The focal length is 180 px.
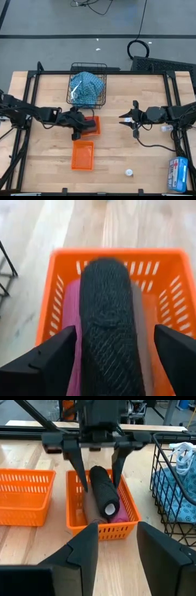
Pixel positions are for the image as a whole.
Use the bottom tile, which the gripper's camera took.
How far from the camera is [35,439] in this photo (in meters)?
0.597

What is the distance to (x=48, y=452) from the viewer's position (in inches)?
12.06

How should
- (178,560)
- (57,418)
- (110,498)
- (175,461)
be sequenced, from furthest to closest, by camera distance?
(57,418) → (175,461) → (110,498) → (178,560)

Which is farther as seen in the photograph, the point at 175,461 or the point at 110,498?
the point at 175,461

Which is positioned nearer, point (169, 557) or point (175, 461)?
point (169, 557)

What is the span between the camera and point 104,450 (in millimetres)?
560

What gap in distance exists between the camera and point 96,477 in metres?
0.316

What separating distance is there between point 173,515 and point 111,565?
0.131m

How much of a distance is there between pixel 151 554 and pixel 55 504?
30.7cm

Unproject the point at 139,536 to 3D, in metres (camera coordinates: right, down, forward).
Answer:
(0.023, 0.022, 0.098)

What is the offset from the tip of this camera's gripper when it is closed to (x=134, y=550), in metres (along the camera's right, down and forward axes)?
(0.050, 0.068, 0.183)

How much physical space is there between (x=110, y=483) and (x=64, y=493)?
138 millimetres

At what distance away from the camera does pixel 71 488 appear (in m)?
0.356

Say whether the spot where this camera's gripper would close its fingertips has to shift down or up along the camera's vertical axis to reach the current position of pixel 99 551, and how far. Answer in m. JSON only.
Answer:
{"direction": "down", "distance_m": 0.069}

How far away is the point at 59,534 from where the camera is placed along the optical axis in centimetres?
30.9

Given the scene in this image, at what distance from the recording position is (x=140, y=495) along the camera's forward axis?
0.398m

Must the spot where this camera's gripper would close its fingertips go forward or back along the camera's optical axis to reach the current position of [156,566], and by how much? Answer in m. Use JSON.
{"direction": "back", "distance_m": 0.032}

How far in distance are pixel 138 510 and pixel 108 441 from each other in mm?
154

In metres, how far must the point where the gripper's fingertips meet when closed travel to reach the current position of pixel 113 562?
0.185

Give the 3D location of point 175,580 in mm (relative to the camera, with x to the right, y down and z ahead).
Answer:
(27, 29, 60)

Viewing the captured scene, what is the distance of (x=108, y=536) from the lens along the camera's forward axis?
11.49 inches

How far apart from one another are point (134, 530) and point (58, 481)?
21.9 centimetres

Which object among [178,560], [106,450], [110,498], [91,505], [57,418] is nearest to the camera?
[178,560]

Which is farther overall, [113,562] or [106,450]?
[106,450]

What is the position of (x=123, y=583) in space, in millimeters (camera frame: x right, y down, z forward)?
(37, 123, 249)

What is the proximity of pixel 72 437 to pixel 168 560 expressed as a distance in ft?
0.830

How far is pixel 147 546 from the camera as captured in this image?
0.085m
